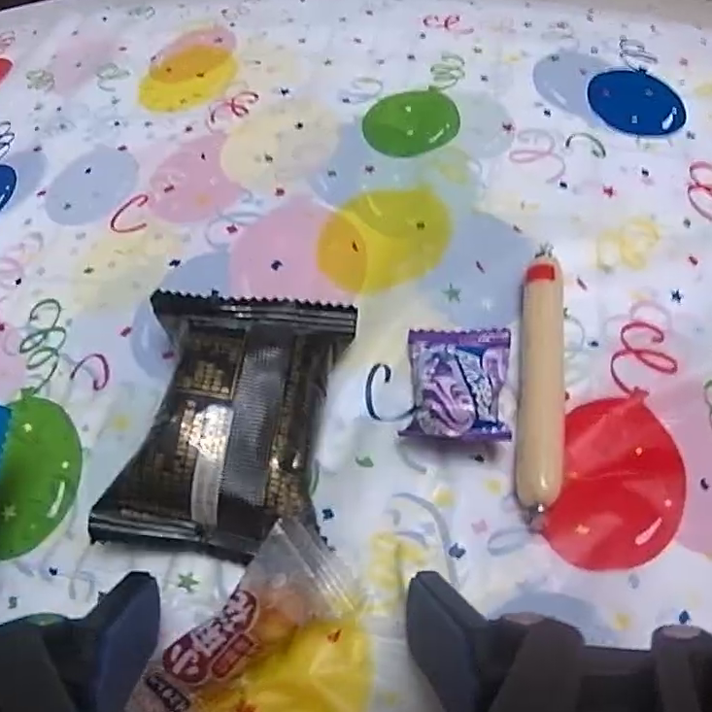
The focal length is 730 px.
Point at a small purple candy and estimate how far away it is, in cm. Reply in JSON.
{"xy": [458, 386], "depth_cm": 19.0}
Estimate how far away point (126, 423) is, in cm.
20.5
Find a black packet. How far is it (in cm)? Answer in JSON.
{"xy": [235, 420], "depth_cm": 17.1}
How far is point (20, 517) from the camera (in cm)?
19.4
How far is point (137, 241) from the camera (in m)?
0.245
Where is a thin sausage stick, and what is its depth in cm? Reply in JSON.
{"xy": [538, 390], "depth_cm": 18.4}
